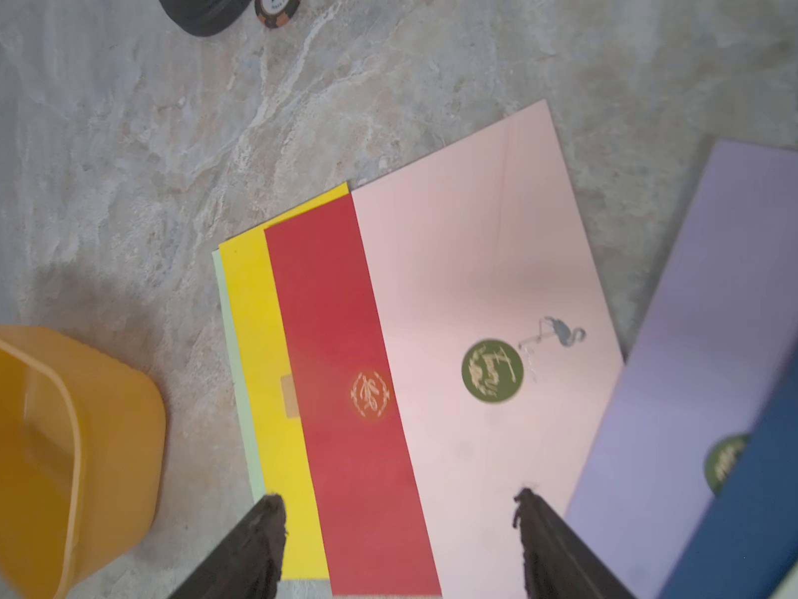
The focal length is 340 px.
### Dragging a cursor across the photo from the left edge to the right edge, which would it pass first, the green seal sticker at pixel (493,370) or the red envelope at pixel (348,333)?
The red envelope

### Taking the gripper as zero, is the green seal sticker at pixel (493,370)'s sideways error toward the camera's left or right?
Right

### With x increasing toward the image's left edge, which of the red envelope at pixel (348,333) or the pink envelope at pixel (478,270) has the larger x?
The red envelope

### Which direction, right or left, do you sweep the pink envelope at pixel (478,270) to get it farther from the gripper, as the camera sees it?
Right

